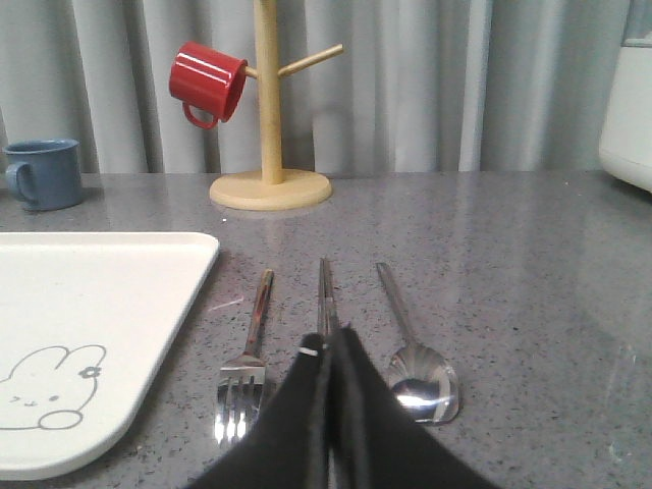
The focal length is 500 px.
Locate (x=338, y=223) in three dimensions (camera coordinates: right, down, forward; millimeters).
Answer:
(16, -9, 514)

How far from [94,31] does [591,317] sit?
632 mm

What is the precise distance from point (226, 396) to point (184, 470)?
46 mm

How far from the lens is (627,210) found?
1.794ft

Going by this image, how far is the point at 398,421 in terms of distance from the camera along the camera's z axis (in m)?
0.076

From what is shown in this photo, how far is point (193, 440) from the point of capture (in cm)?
23.5

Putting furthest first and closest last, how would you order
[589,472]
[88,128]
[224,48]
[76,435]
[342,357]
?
[88,128] → [224,48] → [76,435] → [589,472] → [342,357]

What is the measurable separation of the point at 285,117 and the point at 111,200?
255 mm

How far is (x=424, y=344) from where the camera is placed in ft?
1.006

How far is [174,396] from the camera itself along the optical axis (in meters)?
0.264

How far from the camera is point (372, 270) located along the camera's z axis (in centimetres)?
40.7

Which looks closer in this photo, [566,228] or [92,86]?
[566,228]

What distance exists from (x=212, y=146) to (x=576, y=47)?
505mm

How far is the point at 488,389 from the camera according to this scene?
0.267 meters

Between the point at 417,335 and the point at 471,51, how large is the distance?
18.19 inches

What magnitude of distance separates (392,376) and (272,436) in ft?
0.693

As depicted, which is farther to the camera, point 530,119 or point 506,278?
point 530,119

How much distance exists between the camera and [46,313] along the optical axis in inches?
13.54

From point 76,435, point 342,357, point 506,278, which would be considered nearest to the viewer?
point 342,357

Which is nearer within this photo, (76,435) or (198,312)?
(76,435)

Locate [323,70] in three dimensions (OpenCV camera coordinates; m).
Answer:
(0.001, -0.213, 0.661)

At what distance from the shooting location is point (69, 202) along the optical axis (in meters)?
0.578

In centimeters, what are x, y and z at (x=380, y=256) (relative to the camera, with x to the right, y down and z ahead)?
(5.0, 2.0, 43.4)
